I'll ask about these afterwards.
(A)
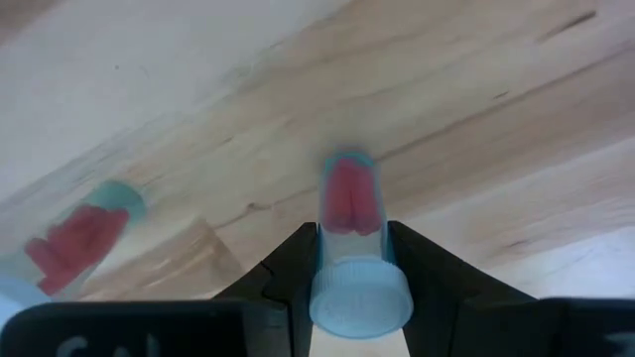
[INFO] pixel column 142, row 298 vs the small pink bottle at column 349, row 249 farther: pixel column 142, row 298
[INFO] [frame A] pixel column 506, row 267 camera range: 148 millimeters
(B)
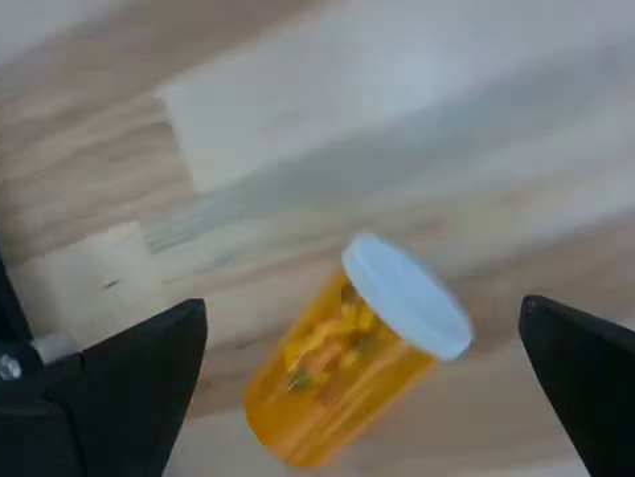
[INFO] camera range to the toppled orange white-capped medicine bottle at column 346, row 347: 127 millimeters
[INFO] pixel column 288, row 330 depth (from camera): 167 millimeters
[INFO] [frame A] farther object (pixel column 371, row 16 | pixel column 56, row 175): pixel column 56, row 175
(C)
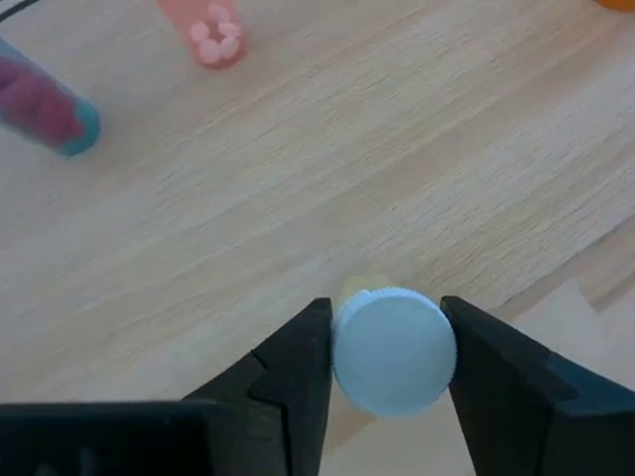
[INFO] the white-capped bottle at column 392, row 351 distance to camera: 87 millimeters
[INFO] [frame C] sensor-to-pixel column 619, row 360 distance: 187 millimeters
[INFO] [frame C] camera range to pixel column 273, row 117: 162 millimeters
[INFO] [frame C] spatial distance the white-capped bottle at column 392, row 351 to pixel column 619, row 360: 162 millimeters
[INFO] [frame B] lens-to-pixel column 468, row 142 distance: 142 millimeters
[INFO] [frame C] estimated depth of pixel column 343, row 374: 88 millimeters
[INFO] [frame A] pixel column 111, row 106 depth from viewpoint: 120 millimeters
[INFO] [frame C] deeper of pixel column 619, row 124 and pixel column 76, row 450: pixel column 619, row 124
